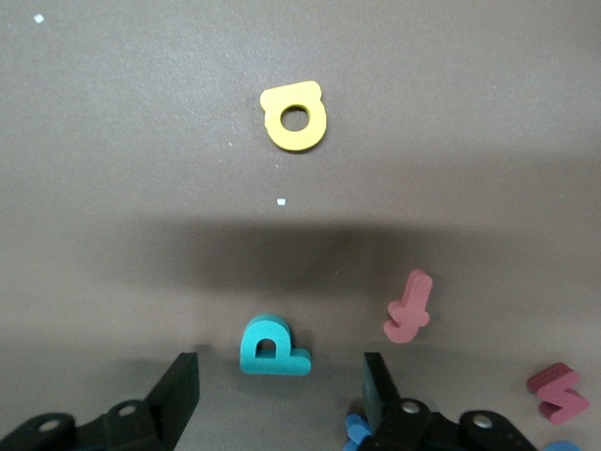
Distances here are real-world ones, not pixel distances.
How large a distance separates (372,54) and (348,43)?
0.011 metres

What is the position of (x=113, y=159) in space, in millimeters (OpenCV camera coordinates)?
(-76, -28, 145)

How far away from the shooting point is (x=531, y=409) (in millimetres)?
185

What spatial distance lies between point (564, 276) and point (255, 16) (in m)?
0.181

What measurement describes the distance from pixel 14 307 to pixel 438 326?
0.186 meters

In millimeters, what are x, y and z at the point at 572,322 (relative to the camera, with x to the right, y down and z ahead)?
(133, 46, 178)

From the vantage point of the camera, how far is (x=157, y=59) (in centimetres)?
14.0

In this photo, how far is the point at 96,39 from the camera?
0.136 m

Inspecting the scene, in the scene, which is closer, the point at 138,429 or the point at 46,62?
the point at 138,429

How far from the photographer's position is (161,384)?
0.127 m

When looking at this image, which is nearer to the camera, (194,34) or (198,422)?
(194,34)

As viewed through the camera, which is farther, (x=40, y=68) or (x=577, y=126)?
(x=577, y=126)

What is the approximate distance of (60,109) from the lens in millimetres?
140

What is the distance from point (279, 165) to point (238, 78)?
3.8 centimetres

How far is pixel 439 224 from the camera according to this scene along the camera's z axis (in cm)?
16.2

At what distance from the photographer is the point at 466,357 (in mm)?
176

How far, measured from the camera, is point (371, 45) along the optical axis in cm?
14.6

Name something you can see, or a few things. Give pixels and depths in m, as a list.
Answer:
- dark red letter [558, 392]: 0.177 m
